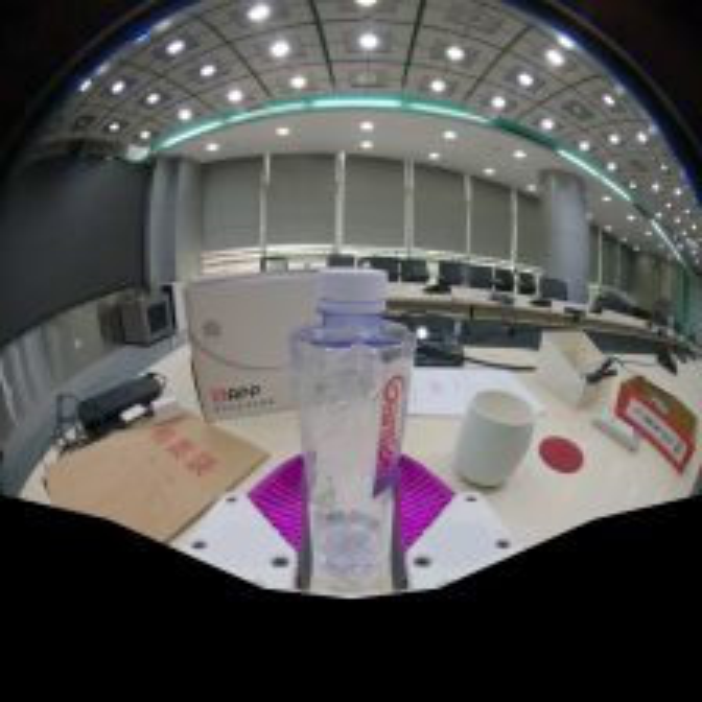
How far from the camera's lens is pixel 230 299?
35.0 cm

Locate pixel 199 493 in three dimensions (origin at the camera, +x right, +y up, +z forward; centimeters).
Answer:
(-17.8, -16.7, 24.7)

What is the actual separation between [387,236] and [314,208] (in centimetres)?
146.6

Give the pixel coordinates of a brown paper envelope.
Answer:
(151, 471)

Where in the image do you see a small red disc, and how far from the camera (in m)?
[562, 455], 0.301 m

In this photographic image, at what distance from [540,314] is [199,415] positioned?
7.031 ft

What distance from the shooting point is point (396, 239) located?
494.9cm

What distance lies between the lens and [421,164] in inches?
173.87

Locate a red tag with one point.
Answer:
(653, 424)

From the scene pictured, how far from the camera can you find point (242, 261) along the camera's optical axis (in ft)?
15.244

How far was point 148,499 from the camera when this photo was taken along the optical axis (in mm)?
213

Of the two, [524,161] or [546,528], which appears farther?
[524,161]

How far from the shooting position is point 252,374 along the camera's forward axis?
0.401 m

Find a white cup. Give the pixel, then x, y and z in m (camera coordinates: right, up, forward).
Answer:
[496, 437], at (0.150, -0.091, 0.247)

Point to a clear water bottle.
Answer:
(352, 424)

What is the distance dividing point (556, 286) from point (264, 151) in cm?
520.0

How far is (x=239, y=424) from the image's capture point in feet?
1.307

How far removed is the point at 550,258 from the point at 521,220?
2.140m

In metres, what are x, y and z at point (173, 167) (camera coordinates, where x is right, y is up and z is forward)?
(-2.958, 3.009, 2.952)

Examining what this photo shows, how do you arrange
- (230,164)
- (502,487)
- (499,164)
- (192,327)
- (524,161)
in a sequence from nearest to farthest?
(502,487) < (192,327) < (524,161) < (499,164) < (230,164)

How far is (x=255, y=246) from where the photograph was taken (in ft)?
15.050

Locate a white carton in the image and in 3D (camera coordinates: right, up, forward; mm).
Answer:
[258, 340], at (-139, 14, 387)

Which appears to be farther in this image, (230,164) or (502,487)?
(230,164)
